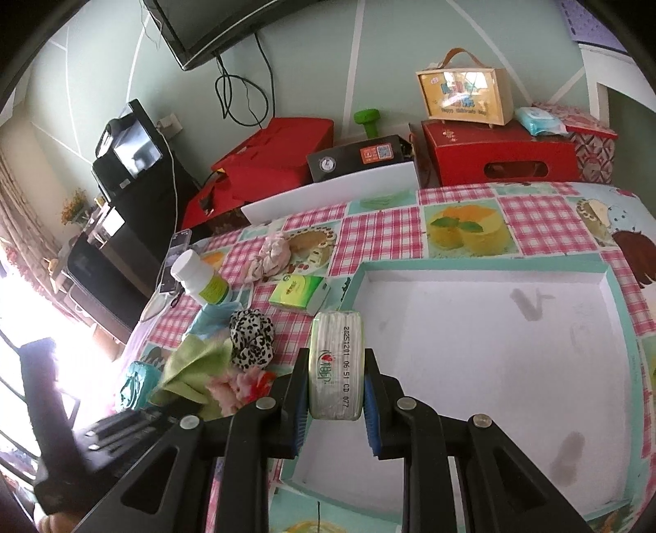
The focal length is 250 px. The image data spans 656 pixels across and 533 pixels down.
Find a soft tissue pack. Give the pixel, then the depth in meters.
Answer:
[335, 369], 0.098 meters

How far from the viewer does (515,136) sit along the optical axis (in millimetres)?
333

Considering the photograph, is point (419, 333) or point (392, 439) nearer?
point (392, 439)

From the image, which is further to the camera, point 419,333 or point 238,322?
point 238,322

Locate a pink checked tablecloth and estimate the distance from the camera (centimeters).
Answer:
[381, 242], 32.9 centimeters

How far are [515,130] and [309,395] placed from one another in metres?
0.61

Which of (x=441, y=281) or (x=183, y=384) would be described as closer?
(x=183, y=384)

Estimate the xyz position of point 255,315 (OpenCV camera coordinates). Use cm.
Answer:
(-8.6, 3.0, 27.1)

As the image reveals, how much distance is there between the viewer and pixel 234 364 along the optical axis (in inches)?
9.10

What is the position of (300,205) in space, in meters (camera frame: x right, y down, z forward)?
(-0.068, -0.176, 0.508)

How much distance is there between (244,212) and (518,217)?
559mm

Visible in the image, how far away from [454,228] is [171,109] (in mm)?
1021

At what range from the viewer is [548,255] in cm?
20.7

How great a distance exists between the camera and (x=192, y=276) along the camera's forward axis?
322 mm

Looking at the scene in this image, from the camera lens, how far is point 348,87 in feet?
1.73

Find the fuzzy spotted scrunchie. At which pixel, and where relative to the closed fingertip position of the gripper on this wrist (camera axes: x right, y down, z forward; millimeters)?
[251,337], offset (-87, 14, 123)

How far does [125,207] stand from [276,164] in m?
0.54

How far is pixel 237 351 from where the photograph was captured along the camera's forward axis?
0.24 m

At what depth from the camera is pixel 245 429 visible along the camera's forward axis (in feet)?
0.21

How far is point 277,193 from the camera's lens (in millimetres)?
514
